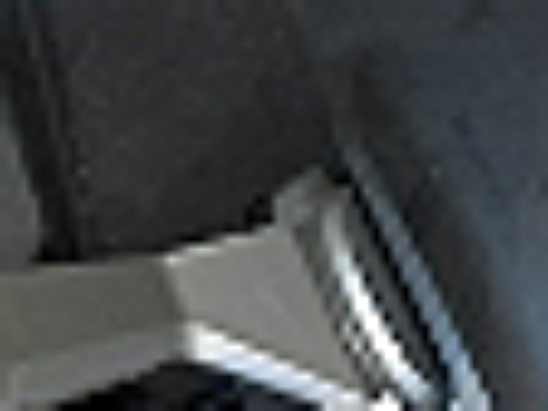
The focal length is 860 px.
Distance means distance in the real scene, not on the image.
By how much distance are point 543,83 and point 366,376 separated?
169 mm

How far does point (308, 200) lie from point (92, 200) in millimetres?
208

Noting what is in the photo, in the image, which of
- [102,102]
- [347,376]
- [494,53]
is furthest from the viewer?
[102,102]

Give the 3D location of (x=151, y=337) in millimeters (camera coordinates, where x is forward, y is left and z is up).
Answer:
(250, 35, -39)

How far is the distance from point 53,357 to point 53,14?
0.412m

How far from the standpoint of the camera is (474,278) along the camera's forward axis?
0.399m

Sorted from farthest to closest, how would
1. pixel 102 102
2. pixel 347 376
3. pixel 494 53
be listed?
1. pixel 102 102
2. pixel 494 53
3. pixel 347 376

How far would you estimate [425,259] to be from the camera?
1.341ft

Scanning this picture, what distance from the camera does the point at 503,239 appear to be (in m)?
0.395

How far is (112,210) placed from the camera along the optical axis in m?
0.520

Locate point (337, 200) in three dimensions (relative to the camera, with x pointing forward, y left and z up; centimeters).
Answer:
(36.6, -2.8, 0.2)

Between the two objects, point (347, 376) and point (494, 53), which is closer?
point (347, 376)

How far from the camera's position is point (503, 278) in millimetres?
393

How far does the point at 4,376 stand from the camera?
19.5cm

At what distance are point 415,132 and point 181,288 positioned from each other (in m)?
0.191

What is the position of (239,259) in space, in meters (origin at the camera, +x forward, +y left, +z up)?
(0.296, 0.011, -0.019)

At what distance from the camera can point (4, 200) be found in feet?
1.711

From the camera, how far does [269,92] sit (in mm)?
487

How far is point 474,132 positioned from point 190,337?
201 millimetres

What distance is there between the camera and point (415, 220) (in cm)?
41.4

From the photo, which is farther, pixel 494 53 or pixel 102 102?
pixel 102 102

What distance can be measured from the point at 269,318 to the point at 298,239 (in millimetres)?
44

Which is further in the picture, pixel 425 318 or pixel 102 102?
pixel 102 102
